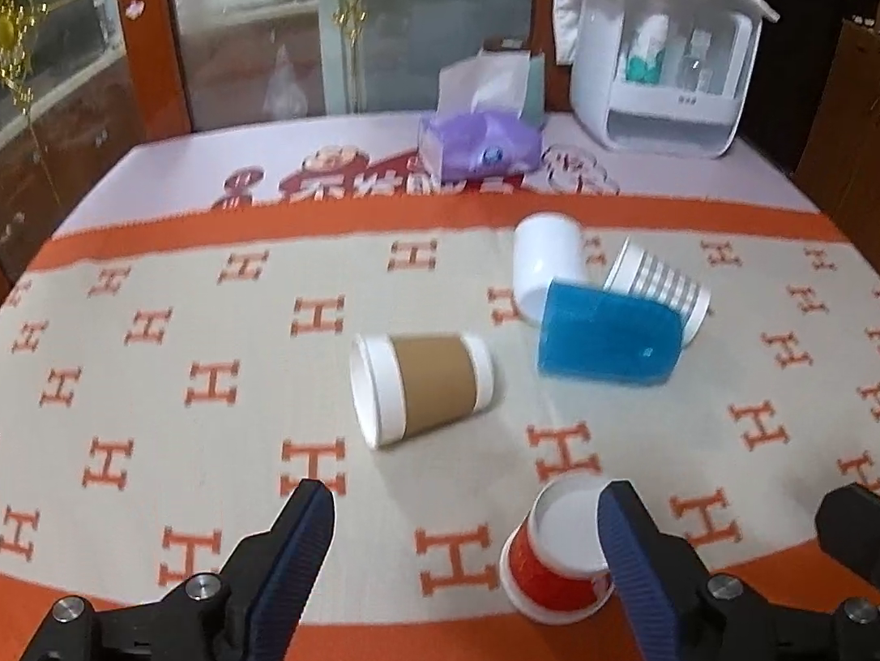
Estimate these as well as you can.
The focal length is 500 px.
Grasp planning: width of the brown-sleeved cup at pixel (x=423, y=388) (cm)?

About 6.7 cm across.

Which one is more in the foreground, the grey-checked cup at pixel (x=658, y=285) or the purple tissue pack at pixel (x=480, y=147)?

The closer one is the grey-checked cup.

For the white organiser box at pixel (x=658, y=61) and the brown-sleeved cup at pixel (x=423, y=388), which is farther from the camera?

the white organiser box

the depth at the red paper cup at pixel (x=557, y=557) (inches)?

Estimated at 8.8 in.

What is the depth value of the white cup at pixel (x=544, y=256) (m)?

Depth: 0.418 m.

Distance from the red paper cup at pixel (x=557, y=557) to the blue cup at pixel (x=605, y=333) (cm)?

About 18.1 cm, straight-line.

